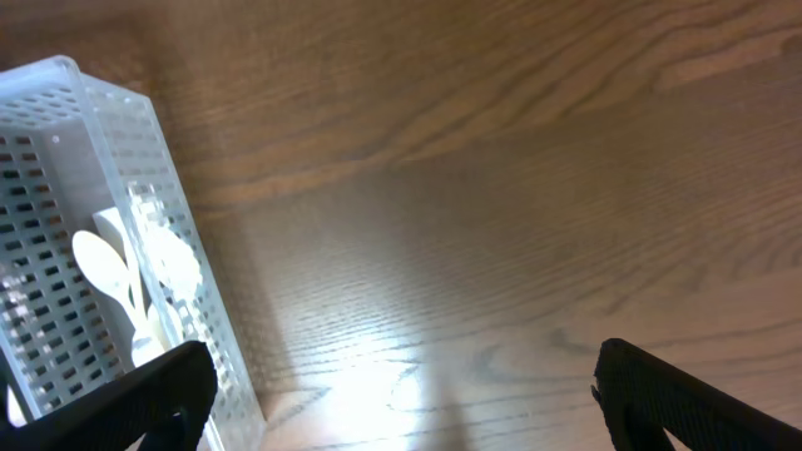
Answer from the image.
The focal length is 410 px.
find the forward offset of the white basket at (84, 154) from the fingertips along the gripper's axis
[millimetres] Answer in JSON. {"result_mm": 266}
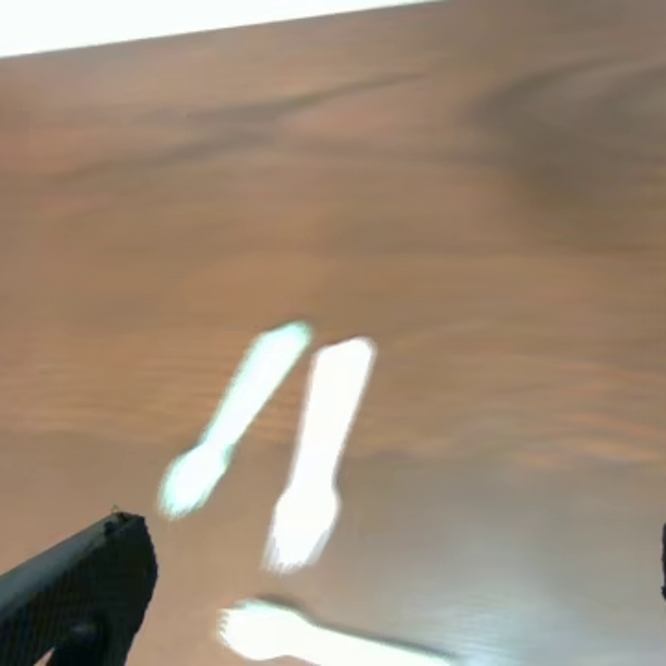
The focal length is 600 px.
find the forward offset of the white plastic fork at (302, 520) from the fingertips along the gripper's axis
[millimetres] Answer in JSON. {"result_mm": 249}
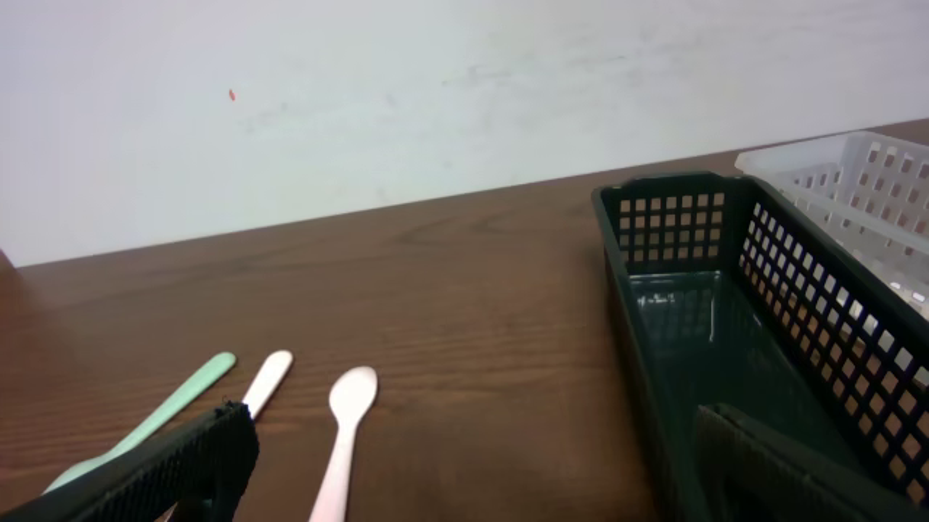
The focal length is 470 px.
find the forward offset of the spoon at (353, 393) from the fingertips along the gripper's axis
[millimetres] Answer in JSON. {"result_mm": 188}
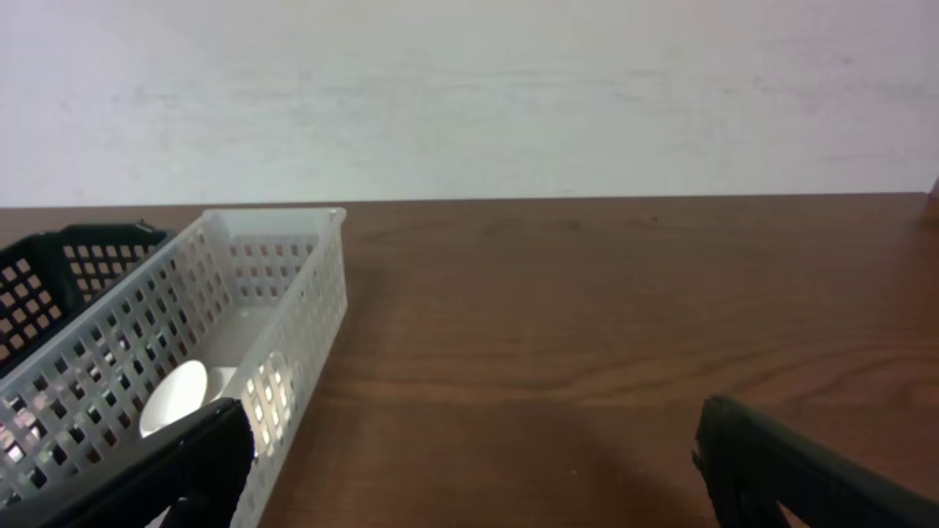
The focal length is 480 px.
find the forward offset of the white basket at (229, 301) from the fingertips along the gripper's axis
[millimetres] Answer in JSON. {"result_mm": 294}
